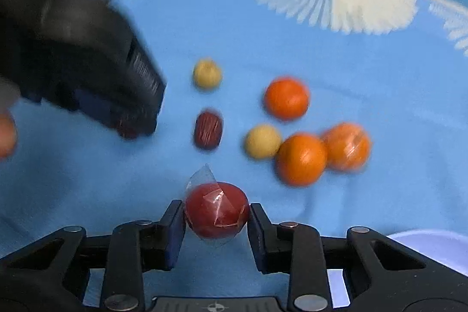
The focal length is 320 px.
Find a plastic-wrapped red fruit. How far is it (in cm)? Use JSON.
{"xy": [215, 207], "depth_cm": 14.2}
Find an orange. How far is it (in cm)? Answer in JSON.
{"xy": [301, 155], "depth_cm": 21.2}
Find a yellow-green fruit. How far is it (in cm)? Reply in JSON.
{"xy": [263, 139], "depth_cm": 23.2}
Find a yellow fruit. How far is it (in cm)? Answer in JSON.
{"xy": [206, 71], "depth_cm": 27.7}
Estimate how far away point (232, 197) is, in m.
0.147
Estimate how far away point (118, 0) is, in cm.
40.7
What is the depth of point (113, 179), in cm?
22.7
